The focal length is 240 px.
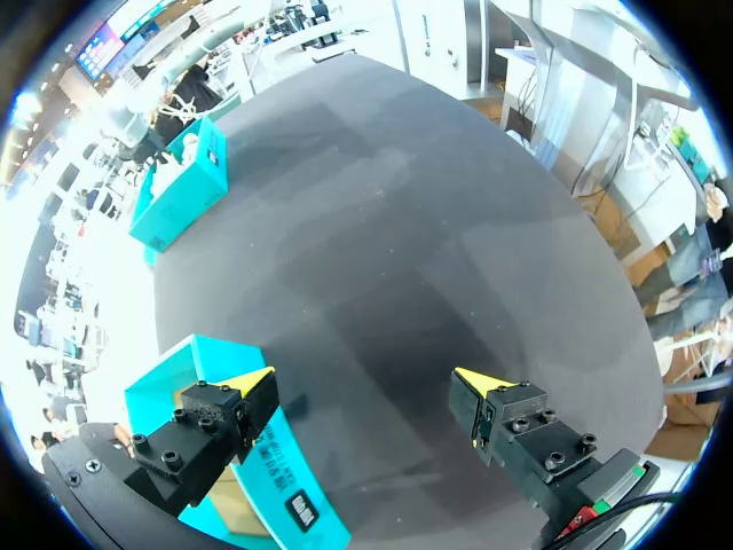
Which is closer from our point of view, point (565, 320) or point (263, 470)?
point (263, 470)

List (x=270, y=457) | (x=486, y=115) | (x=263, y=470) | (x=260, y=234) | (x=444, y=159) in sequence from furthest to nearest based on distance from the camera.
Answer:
1. (x=486, y=115)
2. (x=260, y=234)
3. (x=444, y=159)
4. (x=270, y=457)
5. (x=263, y=470)

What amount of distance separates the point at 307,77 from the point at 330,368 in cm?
103.9

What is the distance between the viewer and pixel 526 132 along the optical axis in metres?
0.852

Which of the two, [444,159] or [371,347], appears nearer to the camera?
[371,347]

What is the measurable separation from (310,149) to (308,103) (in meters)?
0.271

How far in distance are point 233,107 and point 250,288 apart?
1.241m

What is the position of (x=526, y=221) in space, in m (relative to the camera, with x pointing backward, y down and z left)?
(-0.333, -0.098, -0.271)

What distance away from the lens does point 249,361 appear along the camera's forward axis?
318mm

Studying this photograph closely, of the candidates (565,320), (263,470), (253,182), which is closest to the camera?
(263,470)

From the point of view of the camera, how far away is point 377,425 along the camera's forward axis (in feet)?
0.943

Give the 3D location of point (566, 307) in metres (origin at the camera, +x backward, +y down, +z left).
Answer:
(-0.275, 0.042, -0.309)

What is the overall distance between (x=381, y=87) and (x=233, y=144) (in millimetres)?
504

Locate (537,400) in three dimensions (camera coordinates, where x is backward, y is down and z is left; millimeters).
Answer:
(-65, 44, -64)

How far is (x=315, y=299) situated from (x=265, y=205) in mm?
252

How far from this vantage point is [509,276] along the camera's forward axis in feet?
1.030

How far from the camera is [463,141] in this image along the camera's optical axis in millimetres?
415

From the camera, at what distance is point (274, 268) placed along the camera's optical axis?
406mm

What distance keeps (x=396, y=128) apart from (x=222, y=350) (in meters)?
0.540

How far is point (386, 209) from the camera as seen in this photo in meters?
0.396

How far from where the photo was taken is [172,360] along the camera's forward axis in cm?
24.7

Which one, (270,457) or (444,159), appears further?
(444,159)

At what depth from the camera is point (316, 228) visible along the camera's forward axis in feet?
1.356
